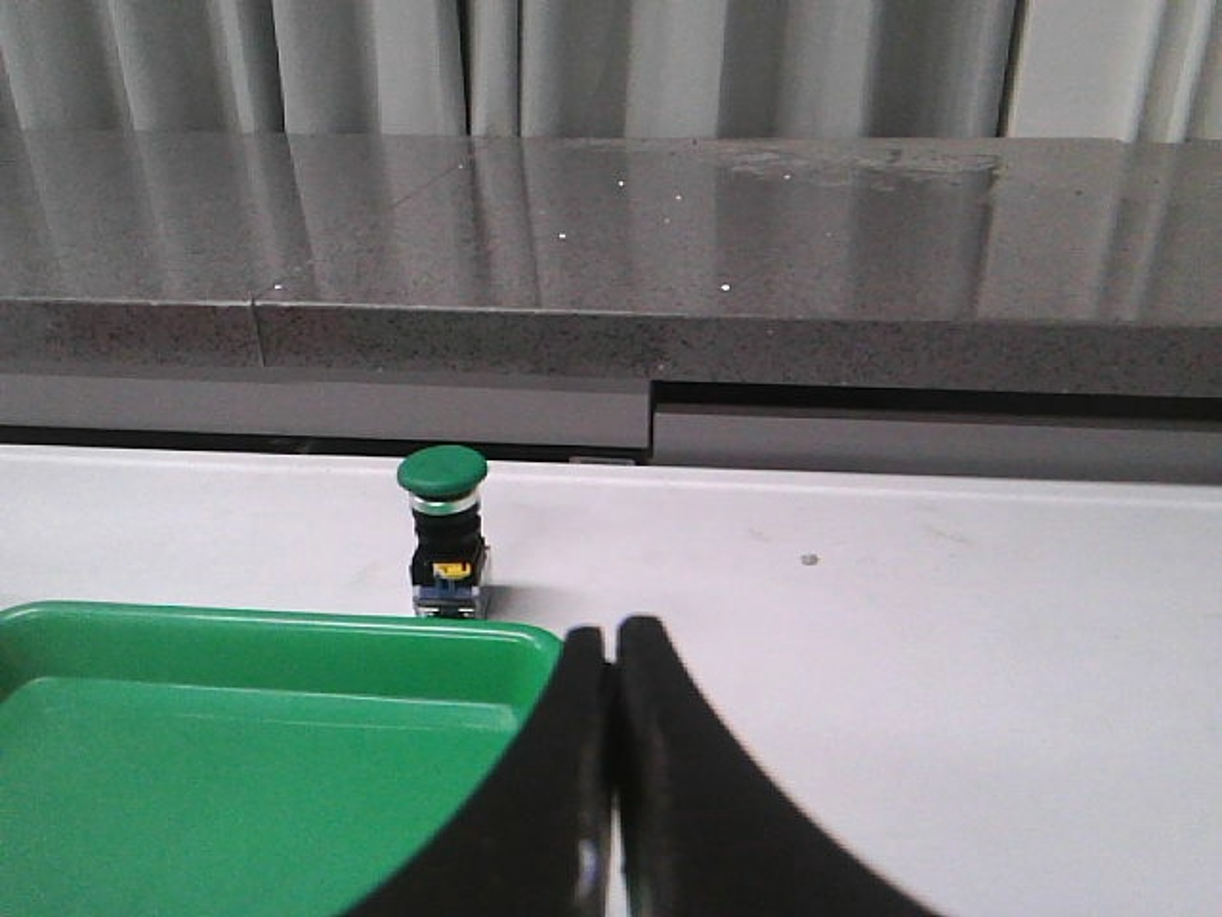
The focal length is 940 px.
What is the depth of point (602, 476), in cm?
54.7
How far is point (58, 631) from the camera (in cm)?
39.0
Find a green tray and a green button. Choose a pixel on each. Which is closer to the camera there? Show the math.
Green tray: pixel (205, 759), depth ≈ 35.2 cm
Green button: pixel (440, 472), depth ≈ 39.5 cm
Compare the depths: 35.2 < 39.5
Closer to the camera: green tray
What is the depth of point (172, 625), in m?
0.386
